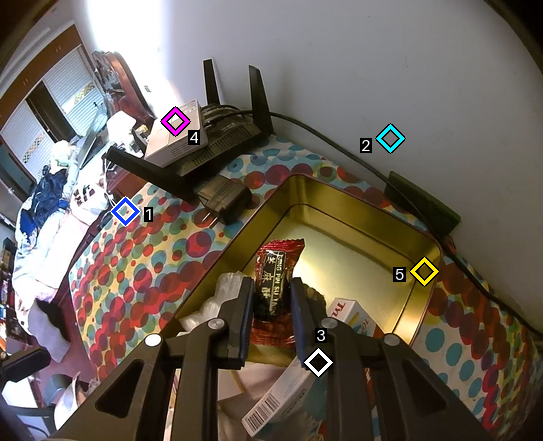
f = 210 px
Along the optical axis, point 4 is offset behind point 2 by 9 centimeters.
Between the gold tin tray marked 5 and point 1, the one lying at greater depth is point 1.
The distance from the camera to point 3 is 6 centimeters.
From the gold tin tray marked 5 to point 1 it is 40 centimeters.
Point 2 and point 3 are 21 centimeters apart.
